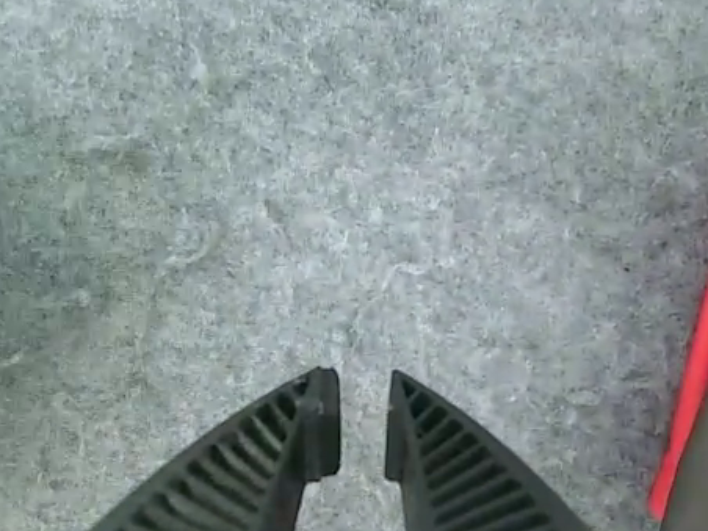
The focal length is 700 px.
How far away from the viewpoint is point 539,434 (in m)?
0.254

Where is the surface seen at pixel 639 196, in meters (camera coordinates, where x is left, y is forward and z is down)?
(-0.100, 0.243, -0.024)

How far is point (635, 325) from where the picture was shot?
0.816 ft

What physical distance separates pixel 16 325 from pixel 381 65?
153 millimetres

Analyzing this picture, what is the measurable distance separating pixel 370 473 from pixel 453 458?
0.154m

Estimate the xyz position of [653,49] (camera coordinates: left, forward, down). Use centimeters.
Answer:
(-10.2, 23.6, -7.3)

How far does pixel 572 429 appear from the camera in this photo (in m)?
0.254

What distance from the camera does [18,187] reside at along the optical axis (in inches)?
9.58

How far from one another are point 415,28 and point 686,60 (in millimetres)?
93

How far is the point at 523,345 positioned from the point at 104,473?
0.513 feet

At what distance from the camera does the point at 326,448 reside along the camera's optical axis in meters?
0.124

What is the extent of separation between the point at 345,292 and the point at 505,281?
0.057 meters

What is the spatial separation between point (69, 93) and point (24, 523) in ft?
0.500

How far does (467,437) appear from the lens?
11.1 cm

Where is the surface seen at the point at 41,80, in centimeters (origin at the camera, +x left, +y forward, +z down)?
(10.2, 23.9, -6.0)

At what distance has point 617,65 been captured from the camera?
237 millimetres

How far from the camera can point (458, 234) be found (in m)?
0.245

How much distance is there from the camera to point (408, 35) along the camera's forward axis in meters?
0.237
